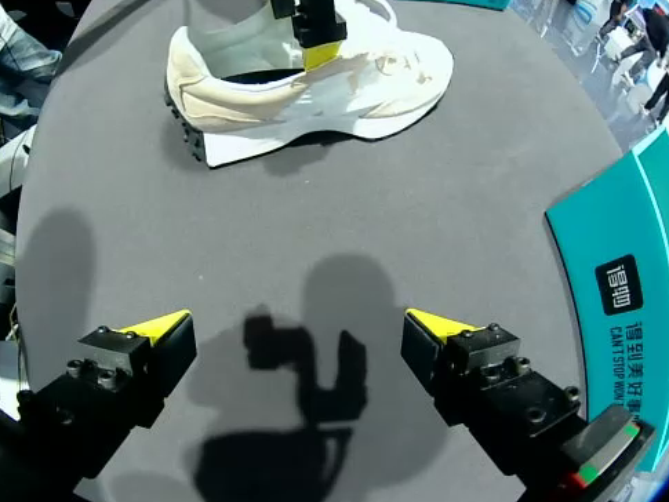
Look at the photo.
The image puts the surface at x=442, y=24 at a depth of 34 cm.
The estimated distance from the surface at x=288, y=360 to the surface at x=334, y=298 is 6 cm.
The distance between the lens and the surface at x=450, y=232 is 25 cm.
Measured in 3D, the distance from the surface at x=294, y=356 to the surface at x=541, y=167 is 35 cm.
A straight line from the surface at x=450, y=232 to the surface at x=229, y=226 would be 19 cm long.
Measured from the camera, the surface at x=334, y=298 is 23 cm away.
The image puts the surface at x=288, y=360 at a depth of 21 cm.
